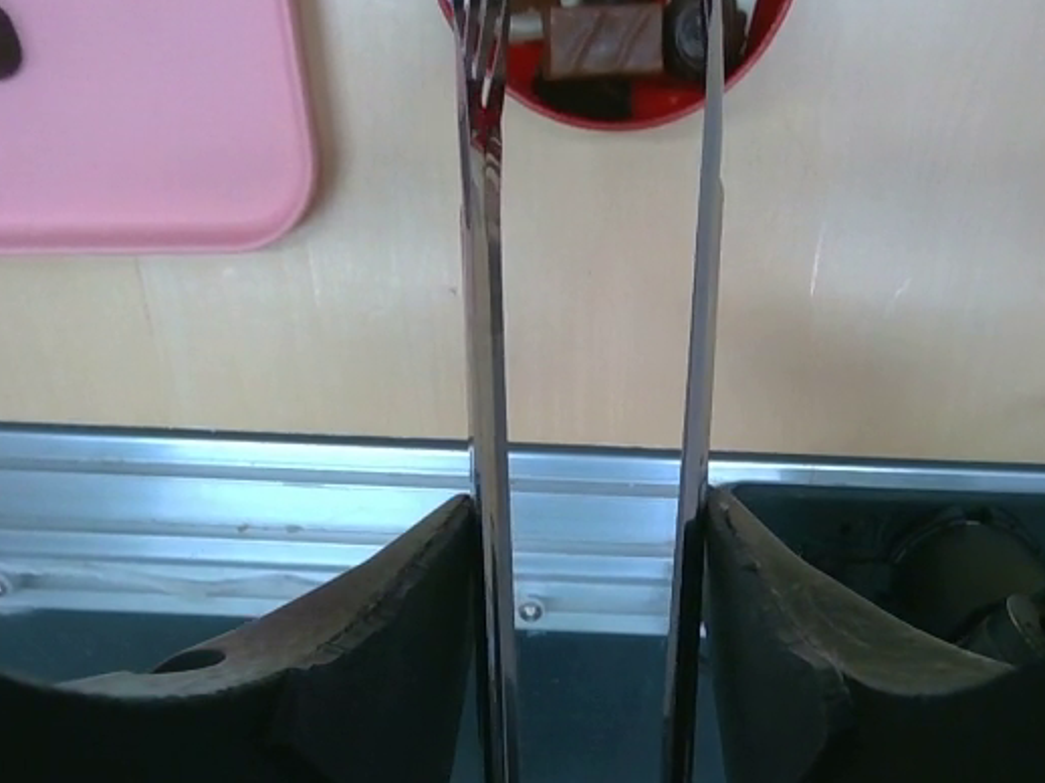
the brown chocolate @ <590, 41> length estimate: 3.3 cm.
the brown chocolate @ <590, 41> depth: 22.4 cm.
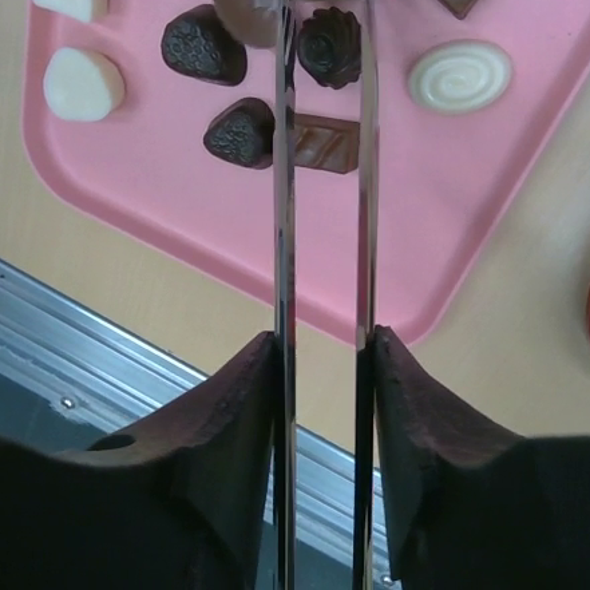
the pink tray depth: 25.7 cm.
